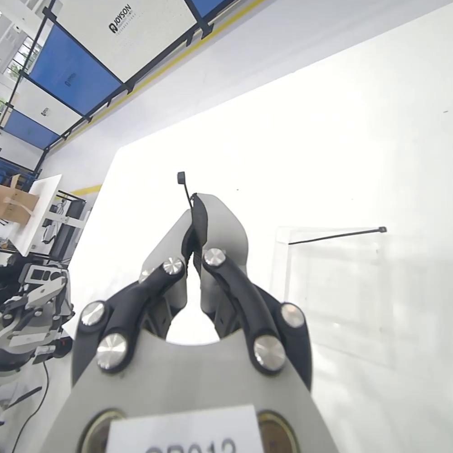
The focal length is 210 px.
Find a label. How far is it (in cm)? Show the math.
Location: (183, 429)
Endpoints: (108, 433), (260, 433)
Apparent span = 260 − 108 = 152 px
Real span ≈ 3.3 cm
Depth = focal length × real span / apparent span = 210 × 3.3 / 152 = 4.6 cm
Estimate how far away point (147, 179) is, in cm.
53.8
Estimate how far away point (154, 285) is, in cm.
7.5
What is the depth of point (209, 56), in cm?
181.5
